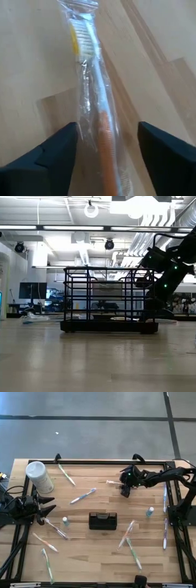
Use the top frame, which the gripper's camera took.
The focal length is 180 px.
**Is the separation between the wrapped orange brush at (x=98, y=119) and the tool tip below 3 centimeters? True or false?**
true

